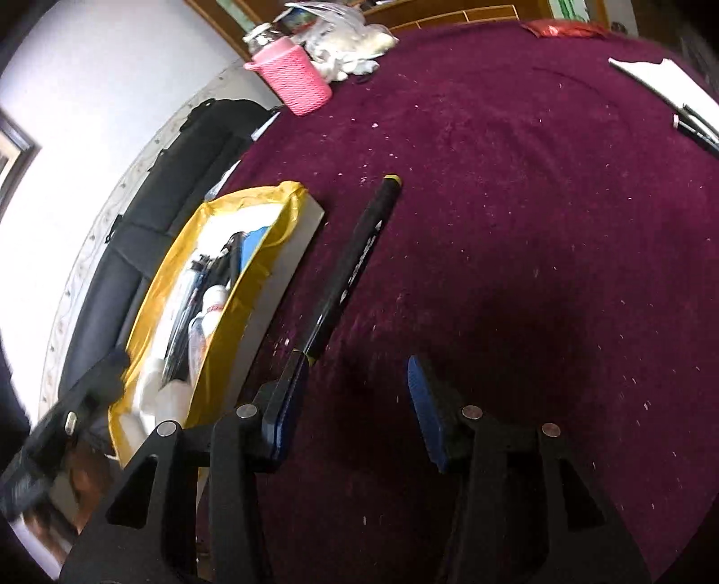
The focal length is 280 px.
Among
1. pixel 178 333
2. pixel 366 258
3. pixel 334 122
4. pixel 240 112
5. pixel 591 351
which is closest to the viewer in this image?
pixel 591 351

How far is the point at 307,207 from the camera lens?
0.655 feet

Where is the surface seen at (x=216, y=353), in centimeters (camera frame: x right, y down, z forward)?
(-8.6, 3.7, 15.2)

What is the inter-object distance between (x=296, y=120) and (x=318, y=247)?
0.320 meters

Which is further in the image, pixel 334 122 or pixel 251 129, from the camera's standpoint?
pixel 251 129

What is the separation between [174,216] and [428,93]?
3.666 ft

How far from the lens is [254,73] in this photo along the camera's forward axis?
1285 millimetres

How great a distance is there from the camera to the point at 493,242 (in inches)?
5.54

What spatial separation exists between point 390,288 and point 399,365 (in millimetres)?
47

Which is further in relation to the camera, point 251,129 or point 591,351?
point 251,129

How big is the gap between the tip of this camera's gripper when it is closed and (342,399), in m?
0.028

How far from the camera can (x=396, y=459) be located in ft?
0.378

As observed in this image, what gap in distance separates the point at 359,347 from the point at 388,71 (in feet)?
1.404

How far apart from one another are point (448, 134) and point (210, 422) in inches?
11.29

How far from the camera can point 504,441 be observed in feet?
0.203

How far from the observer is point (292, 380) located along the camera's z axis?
9.6 centimetres

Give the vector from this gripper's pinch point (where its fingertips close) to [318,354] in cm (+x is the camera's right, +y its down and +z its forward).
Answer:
(-2.3, 0.0, 3.2)

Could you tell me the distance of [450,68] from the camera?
26.0 centimetres

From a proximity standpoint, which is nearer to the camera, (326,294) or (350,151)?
(326,294)

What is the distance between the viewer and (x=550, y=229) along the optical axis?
0.125 meters

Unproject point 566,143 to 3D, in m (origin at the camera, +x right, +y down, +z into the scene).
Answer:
(0.156, -0.111, 0.137)

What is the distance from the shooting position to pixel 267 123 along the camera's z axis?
91.4cm

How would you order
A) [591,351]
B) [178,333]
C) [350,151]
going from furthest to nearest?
1. [350,151]
2. [178,333]
3. [591,351]

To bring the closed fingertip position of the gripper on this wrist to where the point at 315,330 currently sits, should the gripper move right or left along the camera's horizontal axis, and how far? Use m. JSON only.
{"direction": "left", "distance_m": 0.025}

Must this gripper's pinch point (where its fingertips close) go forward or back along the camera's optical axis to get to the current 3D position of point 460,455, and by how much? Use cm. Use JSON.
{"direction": "back", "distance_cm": 6.5}

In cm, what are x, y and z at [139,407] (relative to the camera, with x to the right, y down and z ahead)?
(-25.2, 13.4, 22.7)

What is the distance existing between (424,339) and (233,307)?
11.4cm
